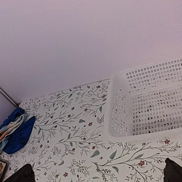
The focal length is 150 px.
Do I correct left or right to get aligned with the white plastic basket at [117, 109]?
Answer: right
Give me the range from the camera to the white plastic basket at [117, 109]. I need it in inches.
Answer: ~17.2 inches
